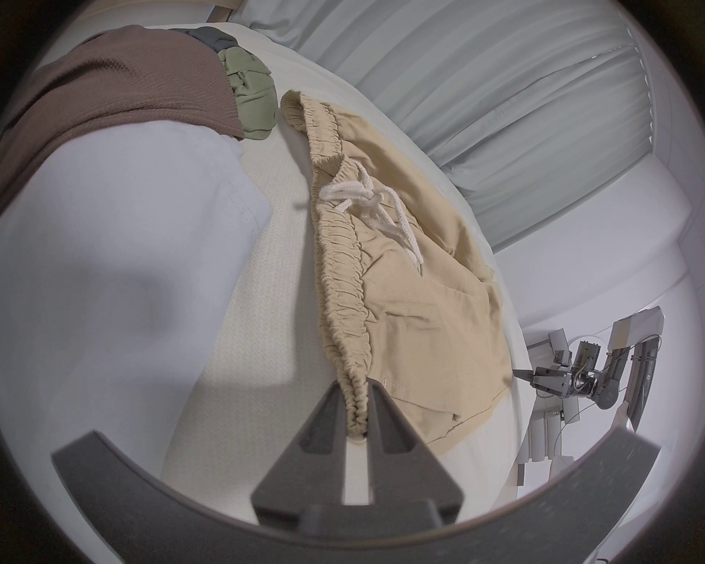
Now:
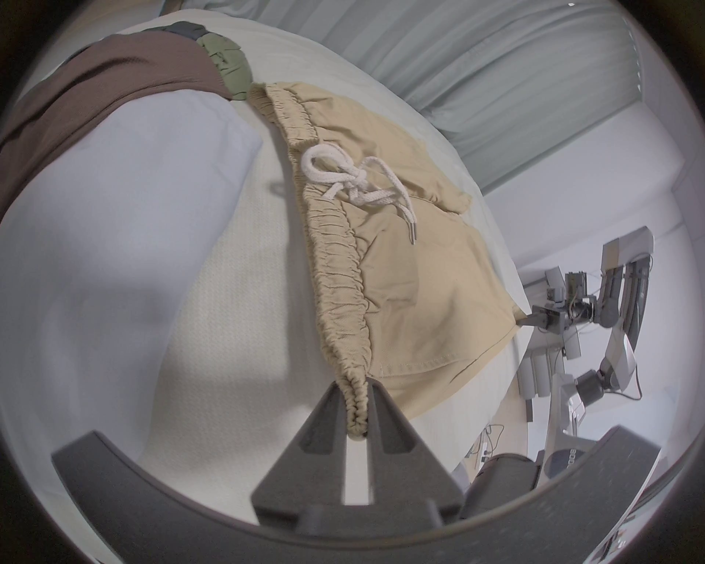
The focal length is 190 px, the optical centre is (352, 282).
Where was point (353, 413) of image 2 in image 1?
on the gripper
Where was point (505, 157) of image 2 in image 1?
[517, 217]
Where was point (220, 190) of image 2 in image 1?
[187, 326]
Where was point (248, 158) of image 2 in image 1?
[244, 245]
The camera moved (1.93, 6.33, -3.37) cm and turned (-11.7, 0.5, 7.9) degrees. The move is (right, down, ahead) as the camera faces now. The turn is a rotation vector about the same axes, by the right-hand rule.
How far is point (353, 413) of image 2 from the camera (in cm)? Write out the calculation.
Same point in image 1: it moves with the camera, so can't triangulate
Depth by eye ≈ 6.8 cm
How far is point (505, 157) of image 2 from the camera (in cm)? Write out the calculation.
Same point in image 1: (517, 217)
Lens distortion: too large to triangulate
Depth by eye ≈ 125.2 cm
